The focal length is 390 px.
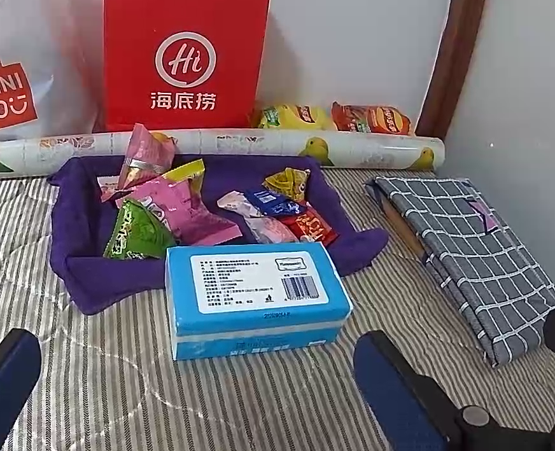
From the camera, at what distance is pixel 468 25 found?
696 mm

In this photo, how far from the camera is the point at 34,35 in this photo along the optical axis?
37.0 cm

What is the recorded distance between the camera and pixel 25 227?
395 mm

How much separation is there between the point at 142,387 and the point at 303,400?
138mm

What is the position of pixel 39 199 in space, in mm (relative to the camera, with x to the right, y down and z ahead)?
(-307, -35, 441)

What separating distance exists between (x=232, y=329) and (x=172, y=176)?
18.8 centimetres

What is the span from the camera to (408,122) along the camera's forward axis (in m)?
0.770

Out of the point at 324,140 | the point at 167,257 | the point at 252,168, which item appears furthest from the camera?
the point at 324,140

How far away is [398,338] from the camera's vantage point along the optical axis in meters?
0.396

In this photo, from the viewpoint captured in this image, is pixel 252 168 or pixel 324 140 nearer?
pixel 252 168

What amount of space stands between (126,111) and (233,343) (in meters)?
0.379

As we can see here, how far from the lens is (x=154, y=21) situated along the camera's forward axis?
44.8 cm

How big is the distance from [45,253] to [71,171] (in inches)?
4.66

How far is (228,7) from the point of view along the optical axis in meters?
0.470

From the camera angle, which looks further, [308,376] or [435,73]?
[435,73]

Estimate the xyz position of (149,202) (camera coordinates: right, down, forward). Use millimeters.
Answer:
(-133, -24, 393)

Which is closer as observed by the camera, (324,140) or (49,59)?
(49,59)

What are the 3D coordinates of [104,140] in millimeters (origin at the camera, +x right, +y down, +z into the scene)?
(-227, -116, 477)

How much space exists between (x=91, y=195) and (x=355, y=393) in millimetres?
377

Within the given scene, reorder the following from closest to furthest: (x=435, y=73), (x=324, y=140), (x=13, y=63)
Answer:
(x=13, y=63)
(x=324, y=140)
(x=435, y=73)

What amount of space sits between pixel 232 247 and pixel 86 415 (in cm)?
19.9

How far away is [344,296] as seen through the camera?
34.8 centimetres

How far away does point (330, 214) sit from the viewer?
505 millimetres
